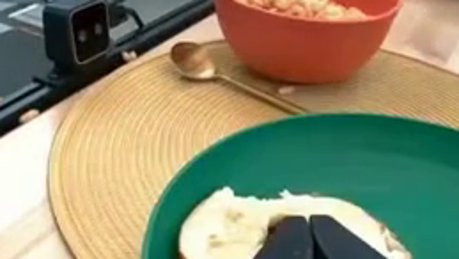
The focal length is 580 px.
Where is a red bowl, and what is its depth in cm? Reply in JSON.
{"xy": [302, 50], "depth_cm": 40.9}
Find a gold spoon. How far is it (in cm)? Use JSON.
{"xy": [190, 57], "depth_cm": 46.2}
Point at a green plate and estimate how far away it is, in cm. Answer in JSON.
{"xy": [422, 174], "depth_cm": 35.6}
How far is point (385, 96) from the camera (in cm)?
46.5
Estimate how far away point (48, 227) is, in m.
0.316
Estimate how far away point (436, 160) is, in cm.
36.0
